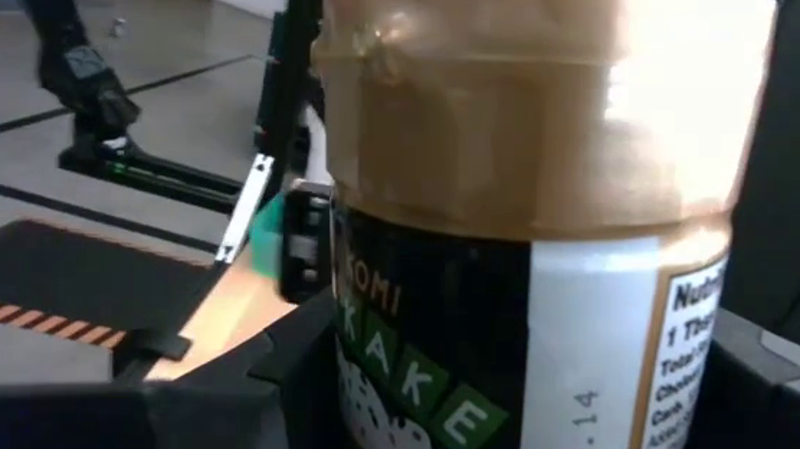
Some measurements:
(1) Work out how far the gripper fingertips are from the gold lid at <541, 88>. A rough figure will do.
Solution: 7 centimetres.
